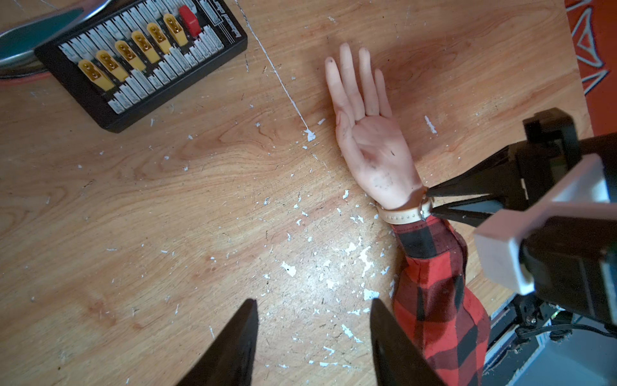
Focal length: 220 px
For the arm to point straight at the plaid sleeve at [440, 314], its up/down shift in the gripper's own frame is 13 cm down.
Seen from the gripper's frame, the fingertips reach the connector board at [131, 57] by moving 15 cm to the left, 10 cm up and 14 cm forward.
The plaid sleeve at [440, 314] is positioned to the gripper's right.
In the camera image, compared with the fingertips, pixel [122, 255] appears higher.
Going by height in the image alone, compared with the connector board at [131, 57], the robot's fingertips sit lower.
